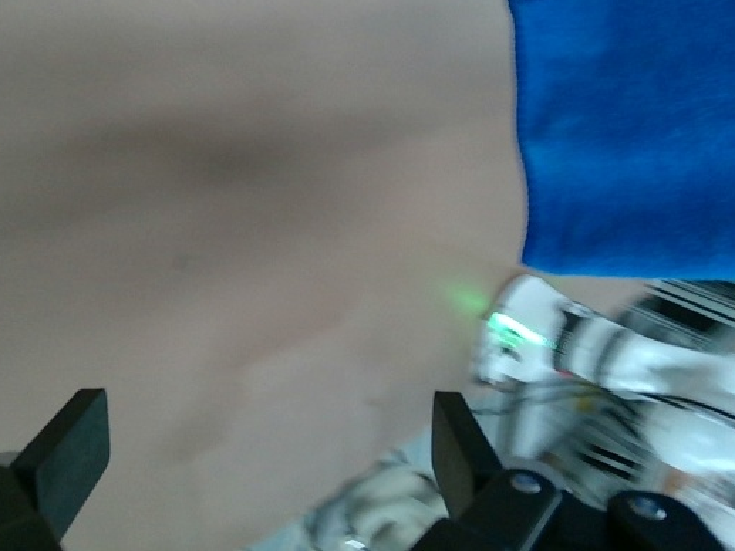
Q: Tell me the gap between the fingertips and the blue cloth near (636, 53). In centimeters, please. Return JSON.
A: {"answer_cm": 23.7}
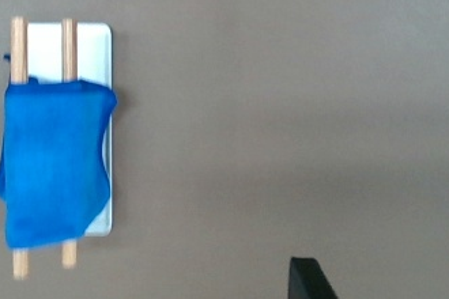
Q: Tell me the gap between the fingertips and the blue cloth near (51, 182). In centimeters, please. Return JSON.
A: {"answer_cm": 34.8}
